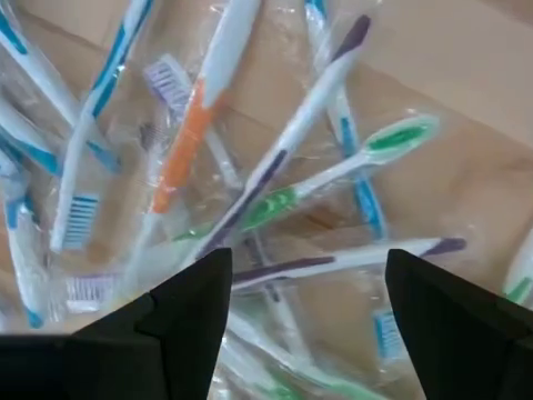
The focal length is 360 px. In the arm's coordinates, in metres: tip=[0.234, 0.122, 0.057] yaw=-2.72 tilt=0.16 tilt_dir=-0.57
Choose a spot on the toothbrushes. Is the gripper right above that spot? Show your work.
Toothbrushes: pixel (252, 190)
Spot straight below the gripper: (310, 209)
Offset right in the picture ≈ -0.027 m
Offset up in the picture ≈ 0.011 m
Picture right, in the arm's axes = (cos(yaw), sin(yaw)) = (cos(-2.72), sin(-2.72)) = (-0.912, -0.409)
Picture up, in the arm's axes = (-sin(yaw), cos(yaw)) = (0.409, -0.912)
Move = offset right · picture right + offset up · picture up = -0.027 · (-0.912, -0.409) + 0.011 · (0.409, -0.912) = (0.029, 0.001) m
Target = tip + move = (0.234, 0.122) + (0.029, 0.001) = (0.263, 0.123) m
Length of the move = √(0.029² + 0.001²) = 0.029 m
Lined up (within 0.02 m)? 0.029 ≥ 0.02, so no
